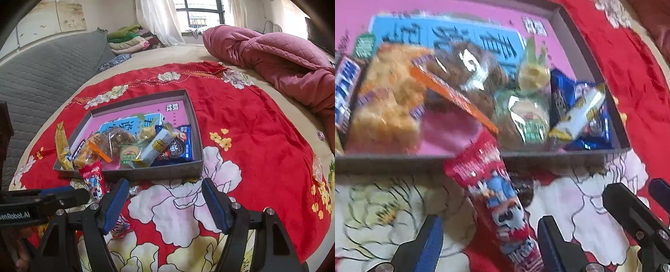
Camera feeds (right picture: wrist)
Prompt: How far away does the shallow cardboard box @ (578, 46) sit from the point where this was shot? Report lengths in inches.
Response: Approx. 11.3 inches.

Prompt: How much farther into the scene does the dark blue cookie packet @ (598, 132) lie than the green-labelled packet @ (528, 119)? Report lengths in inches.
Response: Approx. 1.2 inches.

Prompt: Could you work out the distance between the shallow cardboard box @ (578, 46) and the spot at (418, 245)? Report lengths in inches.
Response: Approx. 11.2 inches.

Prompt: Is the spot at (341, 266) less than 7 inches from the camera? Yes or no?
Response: Yes.

